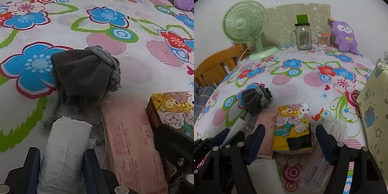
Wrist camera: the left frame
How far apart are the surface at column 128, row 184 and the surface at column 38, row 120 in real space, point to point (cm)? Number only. 8
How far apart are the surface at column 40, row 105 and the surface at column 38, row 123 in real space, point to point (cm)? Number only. 2
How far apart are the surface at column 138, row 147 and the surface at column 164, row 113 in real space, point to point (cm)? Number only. 4
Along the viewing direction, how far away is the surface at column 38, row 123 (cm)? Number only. 15
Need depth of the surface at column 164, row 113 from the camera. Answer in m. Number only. 0.15
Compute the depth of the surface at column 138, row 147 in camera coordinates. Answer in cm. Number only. 14
